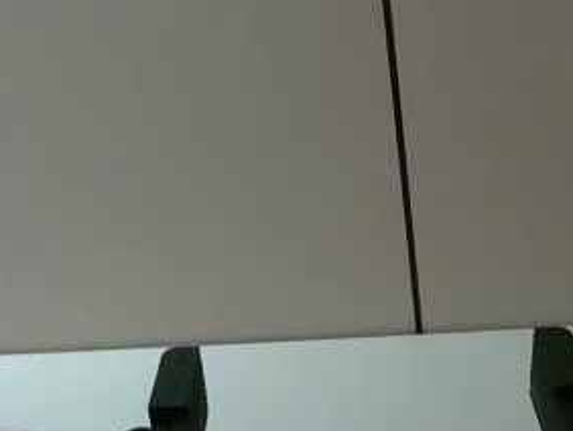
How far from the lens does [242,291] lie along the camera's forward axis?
529 millimetres

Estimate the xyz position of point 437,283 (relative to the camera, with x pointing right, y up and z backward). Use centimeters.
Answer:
(9.5, -4.2, -50.3)

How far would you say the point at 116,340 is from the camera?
22.30 inches

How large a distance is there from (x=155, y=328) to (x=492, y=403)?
22.7 centimetres

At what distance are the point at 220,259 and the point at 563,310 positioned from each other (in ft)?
0.717

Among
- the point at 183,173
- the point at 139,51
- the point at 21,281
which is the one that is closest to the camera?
the point at 139,51

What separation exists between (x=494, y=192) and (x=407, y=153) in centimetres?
5.7

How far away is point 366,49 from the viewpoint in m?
0.428

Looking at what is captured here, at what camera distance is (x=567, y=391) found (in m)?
0.158

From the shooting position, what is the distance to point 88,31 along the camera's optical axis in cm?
44.6

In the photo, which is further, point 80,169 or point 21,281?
point 21,281

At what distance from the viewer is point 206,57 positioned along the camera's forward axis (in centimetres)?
44.4

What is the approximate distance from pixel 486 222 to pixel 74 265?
10.44 inches

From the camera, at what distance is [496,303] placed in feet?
1.659

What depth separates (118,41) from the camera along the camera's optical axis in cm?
44.7

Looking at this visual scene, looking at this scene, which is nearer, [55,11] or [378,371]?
[55,11]

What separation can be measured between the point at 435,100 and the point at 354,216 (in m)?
0.090

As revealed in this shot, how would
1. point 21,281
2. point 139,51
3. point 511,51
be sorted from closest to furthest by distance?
1. point 511,51
2. point 139,51
3. point 21,281

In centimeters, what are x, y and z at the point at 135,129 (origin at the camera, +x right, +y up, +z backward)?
(-8.8, 5.1, -47.5)

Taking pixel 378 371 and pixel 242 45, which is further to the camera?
pixel 378 371

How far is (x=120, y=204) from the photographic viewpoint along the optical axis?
506 millimetres

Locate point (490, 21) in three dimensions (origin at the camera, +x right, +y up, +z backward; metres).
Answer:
(0.108, 0.102, -0.408)

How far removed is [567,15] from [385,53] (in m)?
0.099
